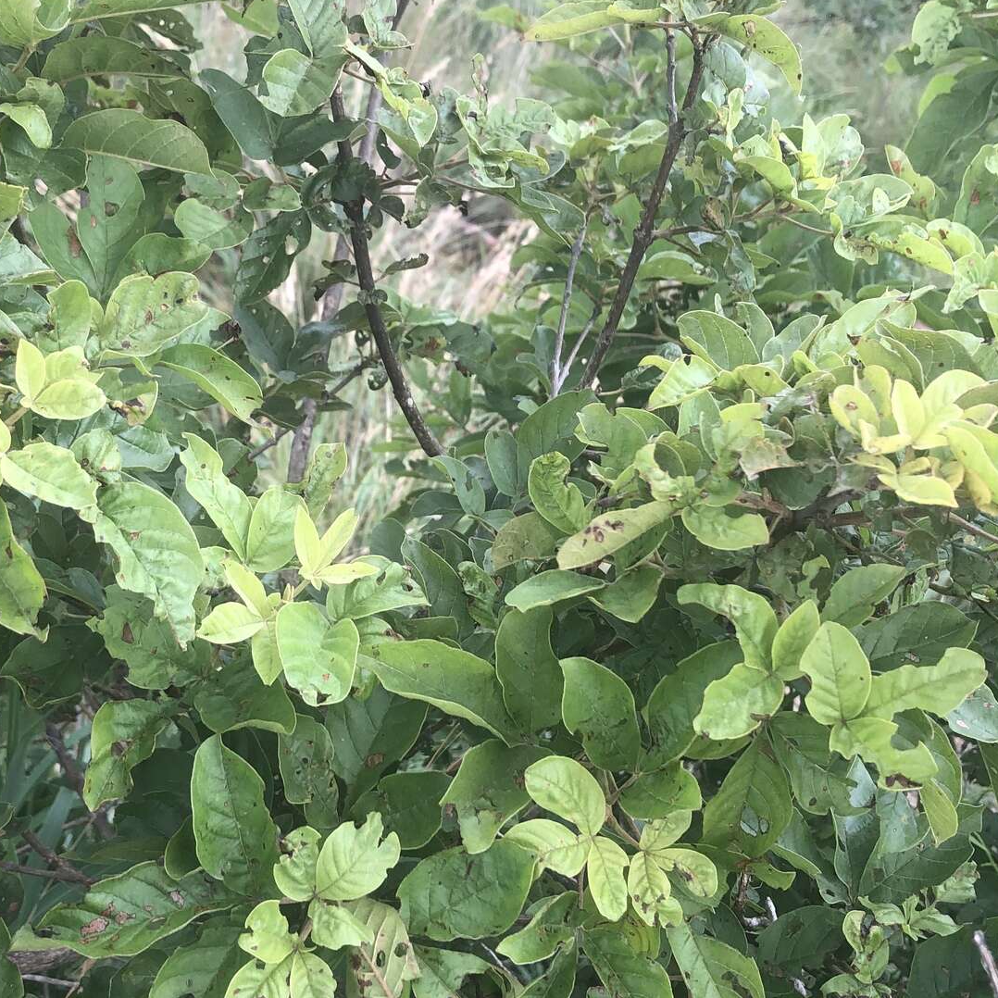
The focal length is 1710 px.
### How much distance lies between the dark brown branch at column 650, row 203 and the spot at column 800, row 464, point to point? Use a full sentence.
The distance separating the dark brown branch at column 650, row 203 and the spot at column 800, row 464 is roughly 0.285 m.

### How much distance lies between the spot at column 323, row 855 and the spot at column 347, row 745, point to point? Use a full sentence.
The distance separating the spot at column 323, row 855 and the spot at column 347, row 745 is roughly 0.088 m.

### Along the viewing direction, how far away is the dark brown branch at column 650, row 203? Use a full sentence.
The dark brown branch at column 650, row 203 has a depth from the camera of 0.950 m.

